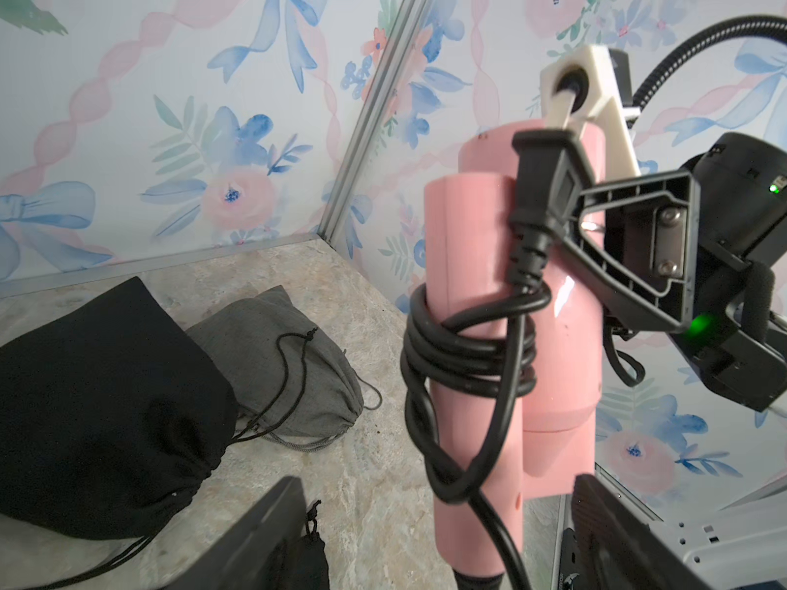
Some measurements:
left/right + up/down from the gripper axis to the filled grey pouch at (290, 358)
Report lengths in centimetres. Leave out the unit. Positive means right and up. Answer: [-18.8, -16.1]
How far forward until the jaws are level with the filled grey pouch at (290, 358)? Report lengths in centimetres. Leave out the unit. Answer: 28.0
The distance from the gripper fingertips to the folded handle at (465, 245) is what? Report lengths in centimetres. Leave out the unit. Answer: 6.7
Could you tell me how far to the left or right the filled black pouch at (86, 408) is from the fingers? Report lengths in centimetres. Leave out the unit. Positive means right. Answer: -27.7
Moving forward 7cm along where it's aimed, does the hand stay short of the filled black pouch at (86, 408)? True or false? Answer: True
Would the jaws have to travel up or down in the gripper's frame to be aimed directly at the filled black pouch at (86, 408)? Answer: down
